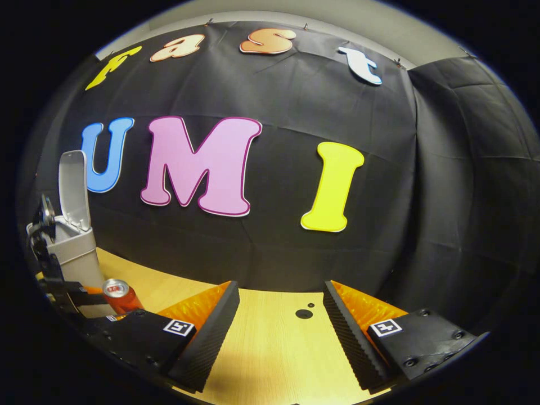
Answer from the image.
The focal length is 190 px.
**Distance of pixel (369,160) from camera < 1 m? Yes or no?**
yes

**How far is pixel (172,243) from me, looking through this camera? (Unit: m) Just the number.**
0.510

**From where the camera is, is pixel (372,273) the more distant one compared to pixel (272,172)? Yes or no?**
yes

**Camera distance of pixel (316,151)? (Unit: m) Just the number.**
0.479

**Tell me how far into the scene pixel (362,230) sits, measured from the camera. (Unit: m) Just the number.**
0.543

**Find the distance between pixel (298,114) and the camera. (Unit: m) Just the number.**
0.459

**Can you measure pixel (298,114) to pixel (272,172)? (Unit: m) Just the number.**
0.214

